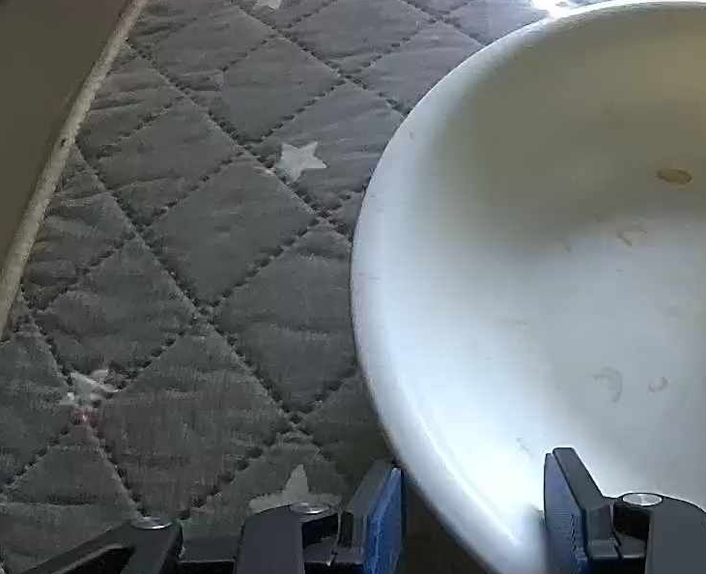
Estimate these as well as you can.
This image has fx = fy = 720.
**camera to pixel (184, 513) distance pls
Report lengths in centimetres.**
About 20.3 centimetres from the camera.

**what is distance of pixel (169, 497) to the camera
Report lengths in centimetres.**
The depth is 20.7 centimetres.

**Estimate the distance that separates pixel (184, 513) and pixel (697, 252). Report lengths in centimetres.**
About 17.3 centimetres, straight-line.

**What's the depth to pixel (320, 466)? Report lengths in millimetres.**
204 millimetres or so.

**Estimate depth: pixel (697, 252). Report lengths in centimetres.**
20.1 centimetres or so.

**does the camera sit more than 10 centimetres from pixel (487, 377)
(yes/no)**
yes

